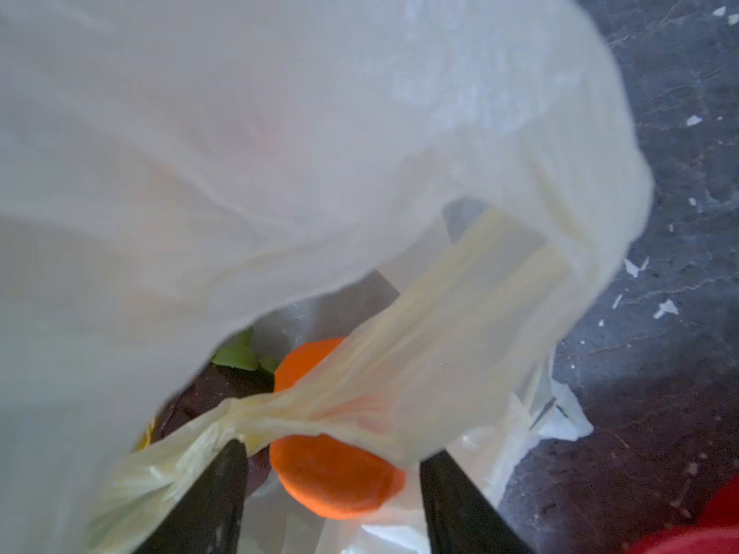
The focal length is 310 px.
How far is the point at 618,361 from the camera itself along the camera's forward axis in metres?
0.173

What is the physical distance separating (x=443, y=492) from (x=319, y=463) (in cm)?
4.5

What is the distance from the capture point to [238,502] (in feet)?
0.271

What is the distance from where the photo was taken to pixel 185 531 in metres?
0.057

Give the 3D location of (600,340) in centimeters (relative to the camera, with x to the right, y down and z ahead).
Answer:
(11.6, 3.0, 17.3)

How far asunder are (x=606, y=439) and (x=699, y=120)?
0.519 feet

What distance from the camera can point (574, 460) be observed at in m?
0.171

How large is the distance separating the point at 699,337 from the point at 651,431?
0.049m

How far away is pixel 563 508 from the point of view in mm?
170

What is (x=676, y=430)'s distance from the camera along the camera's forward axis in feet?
0.564

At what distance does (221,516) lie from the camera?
0.071 m

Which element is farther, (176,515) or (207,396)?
(207,396)

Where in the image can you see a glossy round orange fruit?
(327, 484)

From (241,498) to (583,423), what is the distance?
0.166 m

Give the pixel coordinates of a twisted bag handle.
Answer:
(390,374)

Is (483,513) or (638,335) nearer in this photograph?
(483,513)

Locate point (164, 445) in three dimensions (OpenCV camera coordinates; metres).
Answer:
(-0.081, 0.062, 0.114)

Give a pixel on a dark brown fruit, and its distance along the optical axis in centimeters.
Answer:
(207, 393), 13.1 centimeters

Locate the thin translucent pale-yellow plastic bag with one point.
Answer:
(198, 167)

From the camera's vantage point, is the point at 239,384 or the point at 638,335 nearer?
the point at 239,384

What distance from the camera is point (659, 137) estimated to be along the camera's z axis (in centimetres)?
17.8
